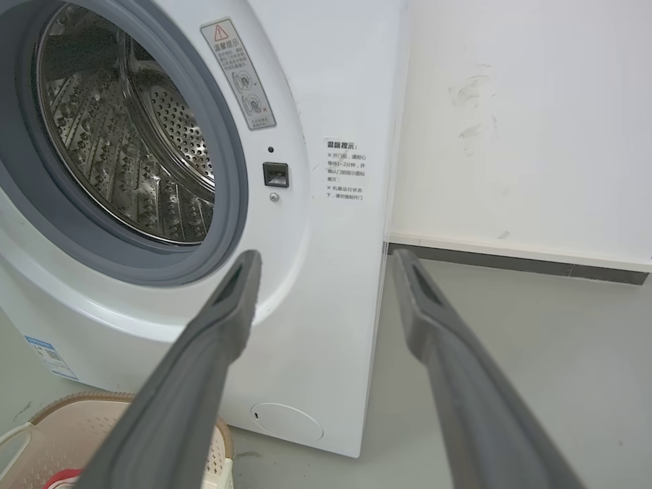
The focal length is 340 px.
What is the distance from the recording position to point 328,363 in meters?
0.406

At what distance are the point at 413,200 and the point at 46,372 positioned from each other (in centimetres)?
95.7

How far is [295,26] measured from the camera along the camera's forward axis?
21.5 cm

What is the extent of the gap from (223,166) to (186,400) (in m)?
0.271

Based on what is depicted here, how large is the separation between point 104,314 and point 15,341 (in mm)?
515

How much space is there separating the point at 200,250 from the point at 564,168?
2.710 ft

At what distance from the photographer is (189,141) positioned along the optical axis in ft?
2.085

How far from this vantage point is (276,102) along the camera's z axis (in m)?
0.264

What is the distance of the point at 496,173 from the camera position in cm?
82.0

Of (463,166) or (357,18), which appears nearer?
(357,18)

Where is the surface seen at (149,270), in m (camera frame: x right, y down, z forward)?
(-0.224, 0.033, 0.418)

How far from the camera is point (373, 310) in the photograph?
1.101 ft

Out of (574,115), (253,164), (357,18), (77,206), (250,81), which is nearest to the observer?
(357,18)

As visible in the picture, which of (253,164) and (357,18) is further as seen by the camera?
(253,164)

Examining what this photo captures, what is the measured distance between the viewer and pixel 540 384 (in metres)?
0.655

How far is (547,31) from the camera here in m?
0.636

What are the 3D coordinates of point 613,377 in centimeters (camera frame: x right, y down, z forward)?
(58.2, 26.9, 66.0)

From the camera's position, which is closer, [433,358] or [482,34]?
[433,358]

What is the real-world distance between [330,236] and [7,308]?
1.975ft

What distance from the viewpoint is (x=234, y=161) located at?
11.88 inches

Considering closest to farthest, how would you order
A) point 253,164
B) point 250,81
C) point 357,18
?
1. point 357,18
2. point 250,81
3. point 253,164

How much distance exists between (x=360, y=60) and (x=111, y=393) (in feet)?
1.811

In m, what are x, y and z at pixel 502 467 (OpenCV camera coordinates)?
(0.029, 0.037, 0.055)
